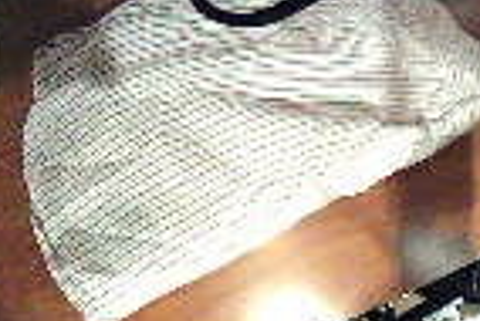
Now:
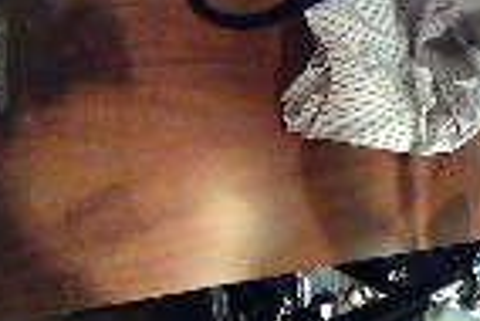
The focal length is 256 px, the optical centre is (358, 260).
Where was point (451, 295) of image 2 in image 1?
[449, 315]
